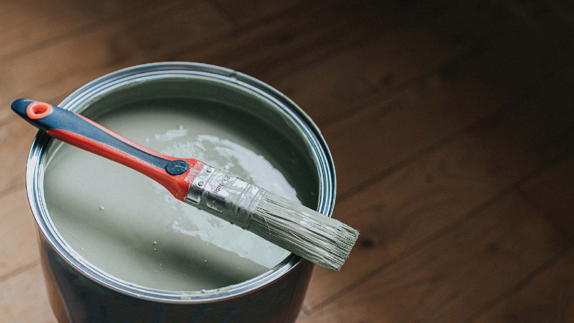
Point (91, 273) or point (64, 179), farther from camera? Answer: Point (64, 179)
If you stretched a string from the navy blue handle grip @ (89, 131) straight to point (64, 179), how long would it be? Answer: About 4.6 centimetres
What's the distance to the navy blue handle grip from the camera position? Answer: About 50.2 centimetres
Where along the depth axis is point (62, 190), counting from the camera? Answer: About 52.7 centimetres
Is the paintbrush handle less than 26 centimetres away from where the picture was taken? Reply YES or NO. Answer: NO
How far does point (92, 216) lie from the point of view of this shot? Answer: About 52.0 centimetres
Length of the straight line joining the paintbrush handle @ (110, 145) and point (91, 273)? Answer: About 8.0 centimetres
